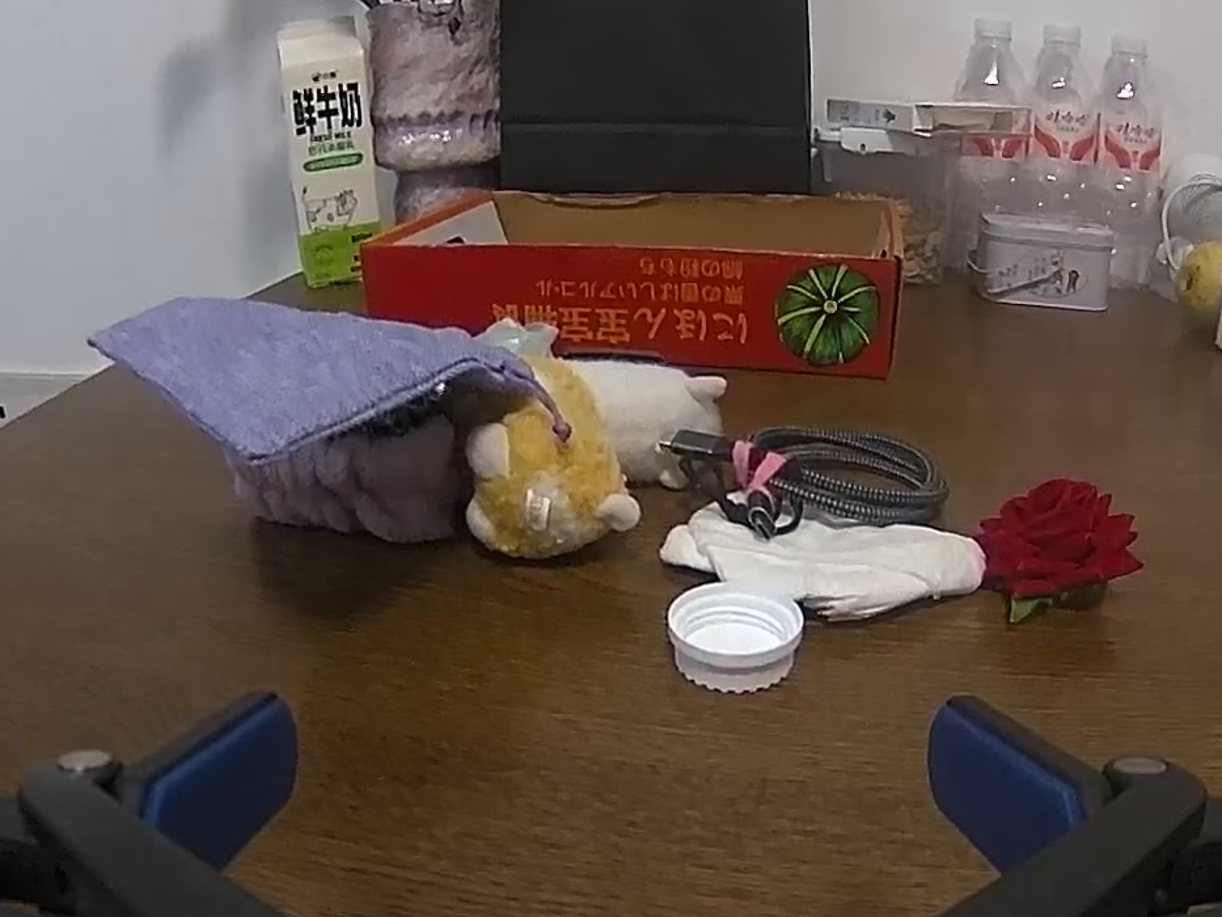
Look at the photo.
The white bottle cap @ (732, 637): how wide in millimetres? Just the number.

39

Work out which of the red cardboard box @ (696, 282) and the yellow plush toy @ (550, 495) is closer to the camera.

yellow plush toy

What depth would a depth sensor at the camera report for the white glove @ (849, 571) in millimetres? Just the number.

318

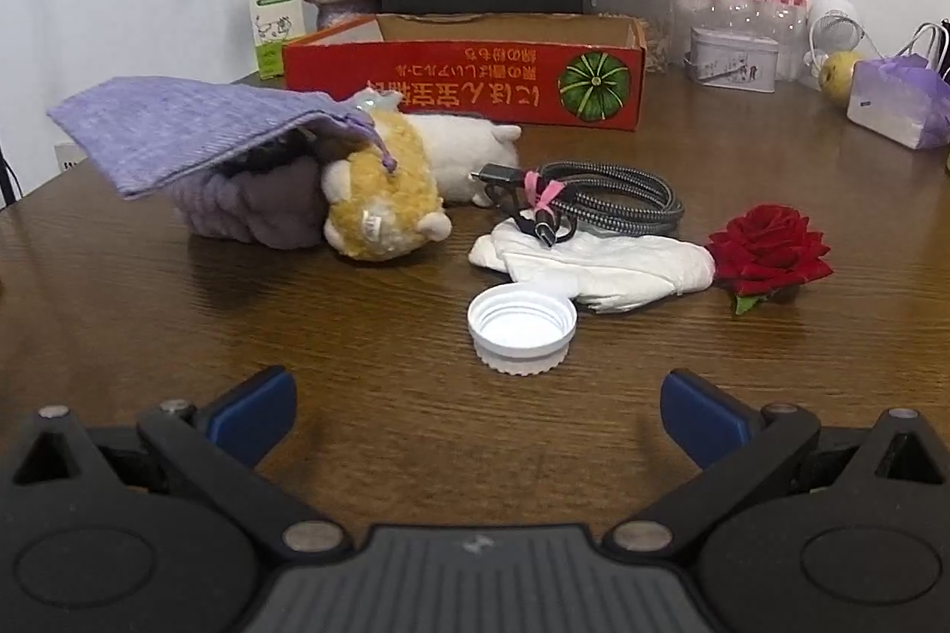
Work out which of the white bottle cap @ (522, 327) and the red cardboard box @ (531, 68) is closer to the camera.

white bottle cap

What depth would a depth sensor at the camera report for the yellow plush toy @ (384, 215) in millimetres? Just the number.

248

